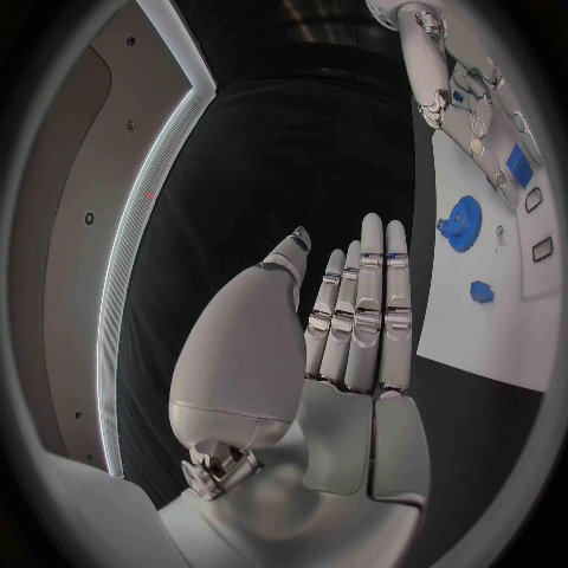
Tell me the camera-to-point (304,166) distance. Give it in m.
About 0.602 m from the camera.
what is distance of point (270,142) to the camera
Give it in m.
Depth: 0.638 m.
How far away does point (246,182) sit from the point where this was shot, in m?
0.624 m, roughly.
